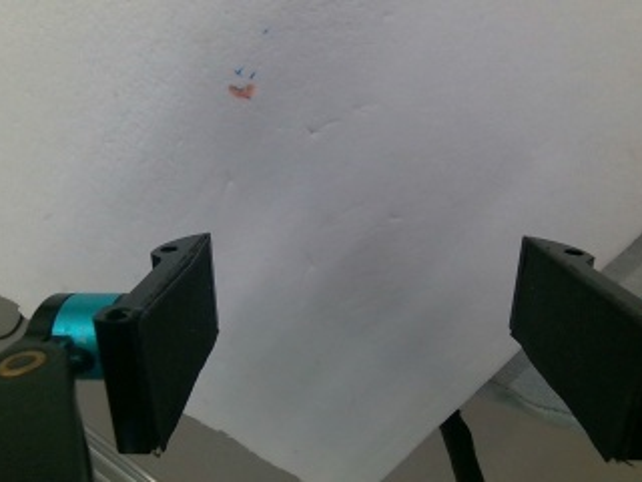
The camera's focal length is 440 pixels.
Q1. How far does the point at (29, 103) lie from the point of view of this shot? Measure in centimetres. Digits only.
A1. 16.8

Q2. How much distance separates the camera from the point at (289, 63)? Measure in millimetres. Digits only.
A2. 154

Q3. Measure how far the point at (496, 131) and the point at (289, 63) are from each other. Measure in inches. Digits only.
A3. 3.0

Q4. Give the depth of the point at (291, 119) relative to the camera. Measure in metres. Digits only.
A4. 0.158

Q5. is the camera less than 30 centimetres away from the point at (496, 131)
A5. Yes.

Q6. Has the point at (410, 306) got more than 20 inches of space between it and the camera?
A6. No.

